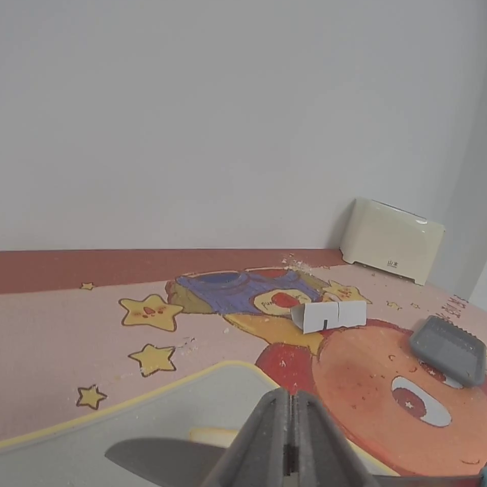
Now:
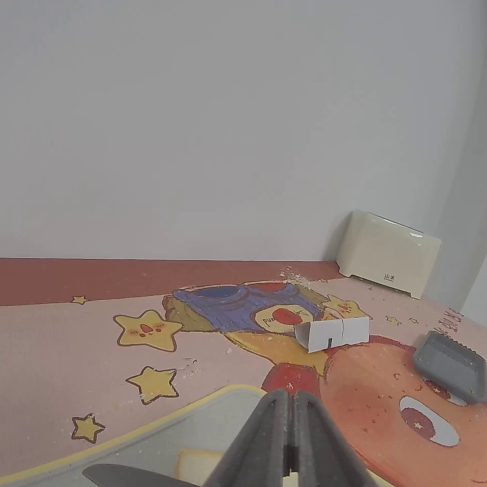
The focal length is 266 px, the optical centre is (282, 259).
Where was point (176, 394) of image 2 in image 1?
[173, 368]
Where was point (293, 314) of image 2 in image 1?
[291, 298]
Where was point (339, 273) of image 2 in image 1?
[342, 260]
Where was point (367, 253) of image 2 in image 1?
[370, 240]
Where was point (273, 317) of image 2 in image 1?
[272, 301]
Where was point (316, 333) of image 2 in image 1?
[311, 314]
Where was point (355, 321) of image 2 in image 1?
[352, 304]
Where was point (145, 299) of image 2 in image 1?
[149, 285]
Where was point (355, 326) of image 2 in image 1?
[351, 309]
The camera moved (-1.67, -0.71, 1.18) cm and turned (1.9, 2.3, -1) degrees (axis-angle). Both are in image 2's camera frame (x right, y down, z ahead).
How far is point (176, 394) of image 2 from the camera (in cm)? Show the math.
In image 1: (173, 368)
Lens distortion: too large to triangulate
Depth by eye ≈ 16.6 cm
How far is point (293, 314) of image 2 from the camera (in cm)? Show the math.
In image 1: (291, 298)
Lens distortion: small
Without the rotation = (291, 298) rotated by (-1.9, -2.3, 1) degrees = (280, 307)
Disparity in x = 280 − 293 = -13 px
Pixels from centre = 280 − 282 = -2 px
Depth = (focal length × move right − pixels from centre × move ahead) ÷ disparity = (266 × (-1.67) − (-2) × 1.18) ÷ (-13) = (-444.22 − (-2.36)) ÷ (-13) = -441.86 ÷ (-13) = 34.0 cm
